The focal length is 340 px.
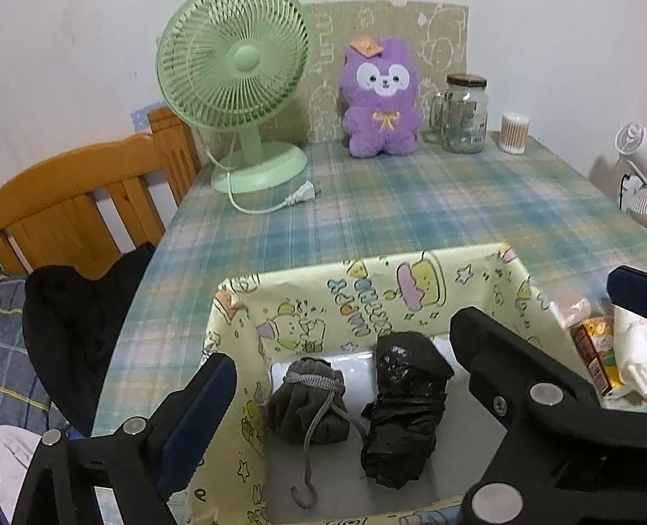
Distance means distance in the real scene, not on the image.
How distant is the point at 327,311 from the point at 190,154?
0.524 metres

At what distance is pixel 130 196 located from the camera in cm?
64.7

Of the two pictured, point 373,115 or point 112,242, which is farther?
point 112,242

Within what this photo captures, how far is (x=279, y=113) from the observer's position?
601mm

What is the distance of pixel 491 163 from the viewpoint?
0.509 metres

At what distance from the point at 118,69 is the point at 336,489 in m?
0.741

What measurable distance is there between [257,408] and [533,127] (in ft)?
2.585

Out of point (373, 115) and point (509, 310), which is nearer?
point (509, 310)

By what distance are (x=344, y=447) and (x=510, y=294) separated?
151 millimetres

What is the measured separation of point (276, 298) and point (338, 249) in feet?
0.573

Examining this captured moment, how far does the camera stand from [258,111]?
42.6cm

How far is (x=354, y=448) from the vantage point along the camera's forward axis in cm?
20.1

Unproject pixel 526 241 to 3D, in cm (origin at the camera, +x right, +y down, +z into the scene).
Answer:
(24.1, -2.6, 34.8)

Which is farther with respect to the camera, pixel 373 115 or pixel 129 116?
pixel 129 116

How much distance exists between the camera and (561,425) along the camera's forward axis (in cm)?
4.3

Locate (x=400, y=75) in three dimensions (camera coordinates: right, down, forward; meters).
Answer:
(0.124, -0.320, 0.497)

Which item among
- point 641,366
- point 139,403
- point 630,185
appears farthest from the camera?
point 630,185

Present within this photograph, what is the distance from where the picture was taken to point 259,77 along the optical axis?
0.378 meters

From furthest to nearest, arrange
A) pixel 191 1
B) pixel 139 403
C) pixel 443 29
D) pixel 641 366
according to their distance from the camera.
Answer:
1. pixel 443 29
2. pixel 191 1
3. pixel 139 403
4. pixel 641 366

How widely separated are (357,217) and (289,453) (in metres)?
0.298

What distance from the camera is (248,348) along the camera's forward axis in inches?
8.53

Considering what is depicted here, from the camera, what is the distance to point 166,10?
43.5cm

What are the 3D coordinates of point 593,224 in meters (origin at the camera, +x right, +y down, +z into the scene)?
(0.372, -0.054, 0.352)
